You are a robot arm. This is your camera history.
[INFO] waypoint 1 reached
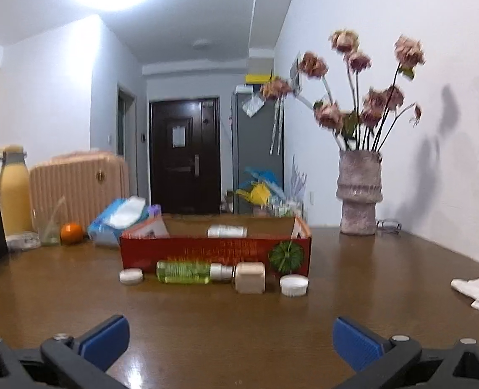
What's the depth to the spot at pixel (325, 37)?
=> 167.0 centimetres
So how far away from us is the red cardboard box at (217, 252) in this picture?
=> 49.6 centimetres
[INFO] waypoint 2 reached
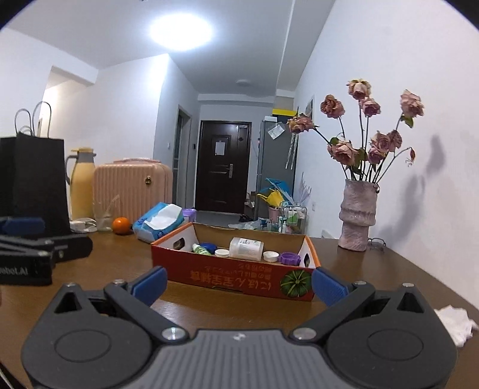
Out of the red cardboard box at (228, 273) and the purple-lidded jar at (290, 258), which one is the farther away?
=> the purple-lidded jar
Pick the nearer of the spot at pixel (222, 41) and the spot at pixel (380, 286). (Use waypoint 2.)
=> the spot at pixel (380, 286)
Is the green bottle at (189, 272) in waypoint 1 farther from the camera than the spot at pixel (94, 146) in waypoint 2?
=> no
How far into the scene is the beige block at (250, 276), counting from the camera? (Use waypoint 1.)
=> 43.2 centimetres
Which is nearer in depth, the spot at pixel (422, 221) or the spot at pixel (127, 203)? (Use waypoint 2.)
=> the spot at pixel (422, 221)
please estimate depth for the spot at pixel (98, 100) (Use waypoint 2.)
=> 263.0 centimetres
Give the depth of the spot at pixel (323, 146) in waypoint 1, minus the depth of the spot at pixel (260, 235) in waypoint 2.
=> 133.5 centimetres
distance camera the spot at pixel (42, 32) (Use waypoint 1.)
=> 272.8 centimetres
